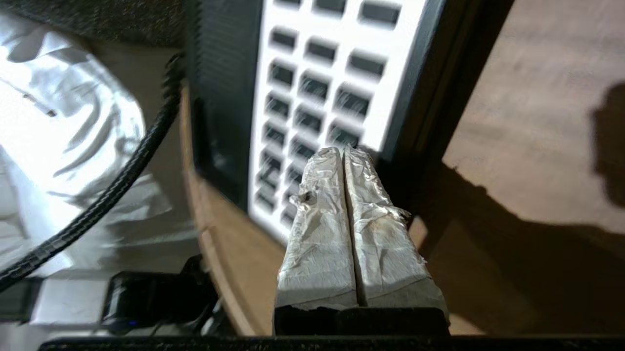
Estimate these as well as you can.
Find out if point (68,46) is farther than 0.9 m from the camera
nope
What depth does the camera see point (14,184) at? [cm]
Around 101.8 cm.
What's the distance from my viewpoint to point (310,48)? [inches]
It's about 5.4 in away.
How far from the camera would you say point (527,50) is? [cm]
I'd estimate 11.9 cm.
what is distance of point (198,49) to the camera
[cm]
Roughly 19.0 cm from the viewpoint.
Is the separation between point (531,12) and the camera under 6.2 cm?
nope
